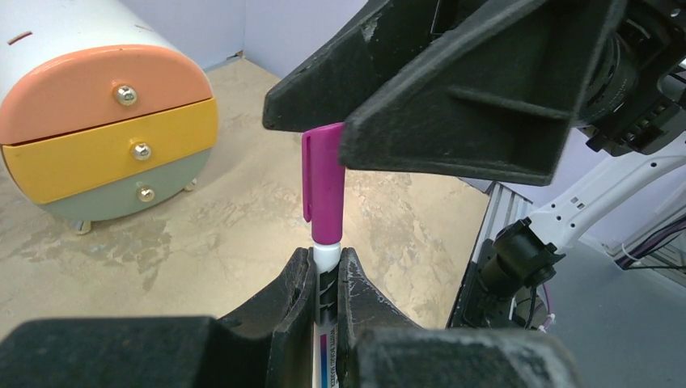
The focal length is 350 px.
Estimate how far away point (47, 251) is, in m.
0.437
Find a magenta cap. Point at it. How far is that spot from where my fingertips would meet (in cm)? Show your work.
Where the fingertips would meet: pixel (330, 254), depth ≈ 14.8 cm
Magenta cap: pixel (322, 170), depth ≈ 11.2 cm
Forward = object depth - fingertip depth = 11.2 - 14.8 = -3.6 cm
Right of the fingertips ≈ -0.1 cm
Down from the fingertips ≈ -3.3 cm
Straight-line distance = sqrt(forward^2 + right^2 + down^2) = sqrt((-3.6)^2 + (-0.1)^2 + (-3.3)^2) = 4.9 cm
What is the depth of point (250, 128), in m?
0.713
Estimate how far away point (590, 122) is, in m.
0.212
